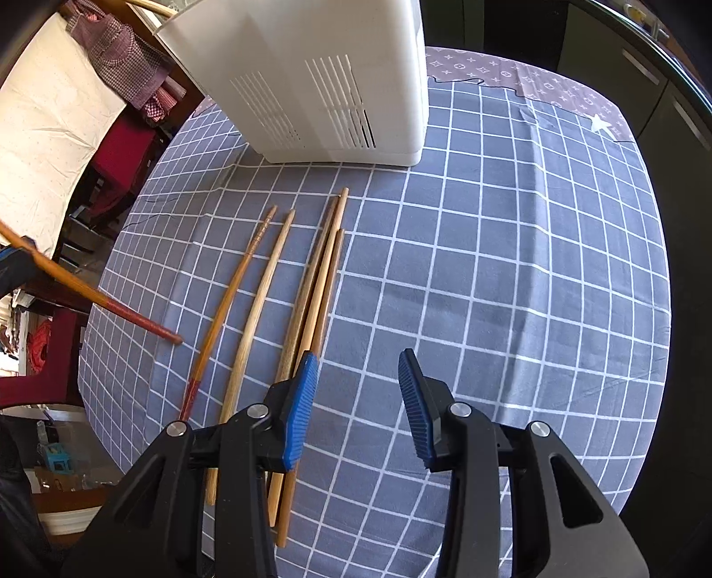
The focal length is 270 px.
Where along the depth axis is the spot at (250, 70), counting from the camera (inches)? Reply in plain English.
The spot at (250, 70) lies at roughly 4.2 inches from the camera.
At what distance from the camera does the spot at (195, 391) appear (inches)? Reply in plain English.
Measured from the camera, the spot at (195, 391) is 6.7 inches away.
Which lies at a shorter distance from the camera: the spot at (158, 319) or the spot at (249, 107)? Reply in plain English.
Between the spot at (158, 319) and the spot at (249, 107), the one more in the foreground is the spot at (249, 107).
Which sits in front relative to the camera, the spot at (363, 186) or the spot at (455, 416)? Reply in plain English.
Looking at the spot at (363, 186) and the spot at (455, 416), what sits nearer the lens is the spot at (455, 416).
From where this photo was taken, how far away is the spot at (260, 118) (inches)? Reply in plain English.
Along the camera's viewing axis, the spot at (260, 118) is 5.9 inches out.
